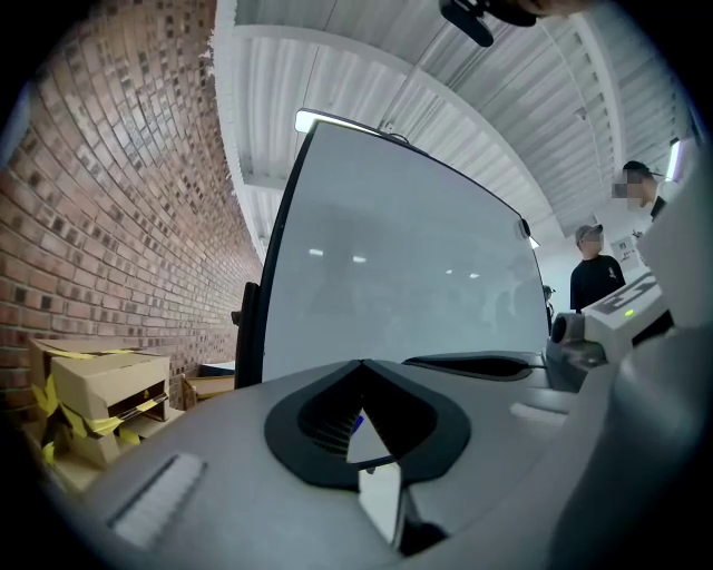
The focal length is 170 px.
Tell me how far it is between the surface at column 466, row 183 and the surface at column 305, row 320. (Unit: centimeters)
79.4
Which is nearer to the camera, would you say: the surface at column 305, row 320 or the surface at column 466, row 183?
surface at column 305, row 320
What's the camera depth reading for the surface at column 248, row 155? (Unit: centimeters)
148.2
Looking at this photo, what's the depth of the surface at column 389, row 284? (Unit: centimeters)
33.3
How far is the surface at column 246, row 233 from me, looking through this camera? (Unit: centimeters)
212.6
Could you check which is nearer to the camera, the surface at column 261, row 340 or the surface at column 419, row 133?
surface at column 261, row 340
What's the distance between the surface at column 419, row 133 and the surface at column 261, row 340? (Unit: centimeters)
208.5
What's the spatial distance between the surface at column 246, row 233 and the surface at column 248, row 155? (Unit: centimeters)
105.9
